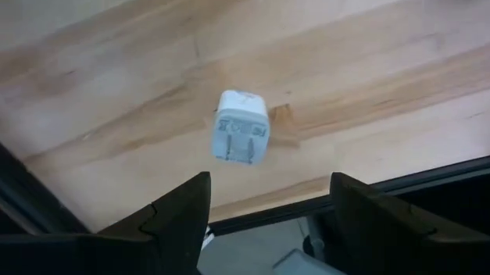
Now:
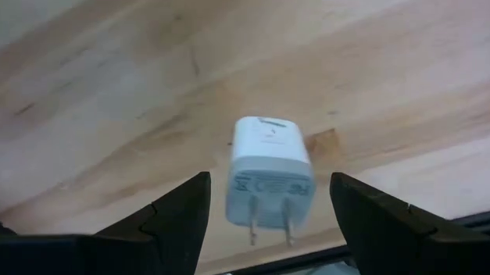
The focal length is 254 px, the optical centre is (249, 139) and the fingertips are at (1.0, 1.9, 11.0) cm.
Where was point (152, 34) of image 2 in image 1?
[169, 28]
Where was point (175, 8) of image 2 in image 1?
[190, 10]
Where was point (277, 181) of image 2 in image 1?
[245, 125]
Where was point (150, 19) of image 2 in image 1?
[170, 17]
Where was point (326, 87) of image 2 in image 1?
[284, 73]
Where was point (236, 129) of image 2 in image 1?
[220, 99]
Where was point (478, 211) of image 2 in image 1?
[393, 177]
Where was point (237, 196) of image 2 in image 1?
[218, 135]
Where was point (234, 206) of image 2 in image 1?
[216, 143]
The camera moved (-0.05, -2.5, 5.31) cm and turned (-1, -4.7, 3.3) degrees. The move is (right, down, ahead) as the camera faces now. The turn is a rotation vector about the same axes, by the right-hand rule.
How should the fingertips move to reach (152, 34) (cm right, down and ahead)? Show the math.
In image 1: (169, 28)
Lens distortion: small
Without the rotation = (169, 28) rotated by (1, 4.7, -3.3) degrees = (185, 29)
Shift in x = 185 - 152 = 33 px
Pixels from centre = 185 - 249 = -64 px
Depth = (focal length × move right - pixels from centre × move ahead) / shift = (254 × (-0.05) - (-64) × 5.31) / 33 = (-12.7 - (-339.84)) / 33 = 327.14 / 33 = 9.9 cm
Right of the camera = (x - centre x) × depth / focal length = (152 - 249) × 9.9 / 254 = -3.8 cm
Down from the camera = (y - centre y) × depth / focal length = (34 - 139) × 9.9 / 254 = -4.1 cm
From the fingertips = (right, down, depth) - fingertips = (-3.8, -4.1, 9.9) - (1.0, 1.9, 11.0) = (-4.8, -6.0, -1.1) cm
Would the fingertips close on that exact spot? no
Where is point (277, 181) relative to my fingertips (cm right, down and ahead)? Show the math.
In image 1: (245, 125)
Lens distortion: small
Without the rotation = (245, 125) rotated by (1, 4.7, -3.3) degrees = (265, 120)
Shift in y = 120 - 181 = -61 px
Pixels from centre = 120 - 139 = -19 px
Depth = (focal length × move down - pixels from centre × move ahead) / shift = (254 × (-2.5) - (-19) × 5.31) / (-61) = (-635 - (-100.89)) / (-61) = -534.11 / (-61) = 8.8 cm
Right of the camera = (x - centre x) × depth / focal length = (277 - 249) × 8.8 / 254 = 1.0 cm
Down from the camera = (y - centre y) × depth / focal length = (181 - 139) × 8.8 / 254 = 1.5 cm
From the fingertips = (right, down, depth) - fingertips = (1.0, 1.5, 8.8) - (1.0, 1.9, 11.0) = (0.0, -0.4, -2.2) cm
Would the fingertips close on that exact spot? maybe
